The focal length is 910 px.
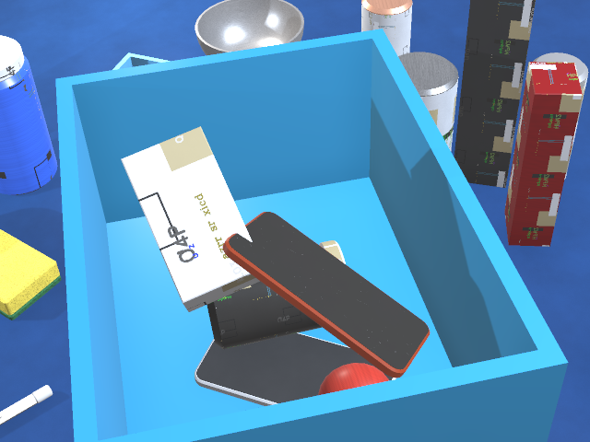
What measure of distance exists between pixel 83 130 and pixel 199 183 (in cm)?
20.8

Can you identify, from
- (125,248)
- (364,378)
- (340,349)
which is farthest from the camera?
(125,248)

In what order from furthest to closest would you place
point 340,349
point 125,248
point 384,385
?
point 125,248 → point 340,349 → point 384,385

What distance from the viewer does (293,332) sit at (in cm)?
76.2

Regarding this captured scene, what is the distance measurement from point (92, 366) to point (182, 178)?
0.166m

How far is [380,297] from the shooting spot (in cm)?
68.8

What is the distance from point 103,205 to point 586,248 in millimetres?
468

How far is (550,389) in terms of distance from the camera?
576 millimetres

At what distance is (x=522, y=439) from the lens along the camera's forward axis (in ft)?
2.001

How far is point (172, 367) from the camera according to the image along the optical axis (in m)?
0.778

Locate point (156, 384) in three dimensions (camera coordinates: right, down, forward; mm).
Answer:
(-116, 137, 766)

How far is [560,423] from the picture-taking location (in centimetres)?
72.7

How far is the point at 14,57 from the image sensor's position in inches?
34.07

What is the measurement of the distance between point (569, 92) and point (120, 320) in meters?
0.435

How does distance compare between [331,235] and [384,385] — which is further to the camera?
[331,235]

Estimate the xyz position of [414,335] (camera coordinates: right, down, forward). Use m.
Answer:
(0.088, 0.084, 0.670)

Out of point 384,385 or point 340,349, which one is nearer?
point 384,385

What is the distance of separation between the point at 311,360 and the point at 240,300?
8.6cm

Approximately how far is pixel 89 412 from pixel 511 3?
0.499m

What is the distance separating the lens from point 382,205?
91.5 cm

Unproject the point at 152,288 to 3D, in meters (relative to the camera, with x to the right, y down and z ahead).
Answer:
(-0.132, 0.063, 0.846)

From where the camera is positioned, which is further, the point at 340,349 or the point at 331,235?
the point at 331,235

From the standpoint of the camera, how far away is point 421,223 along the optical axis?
0.781m
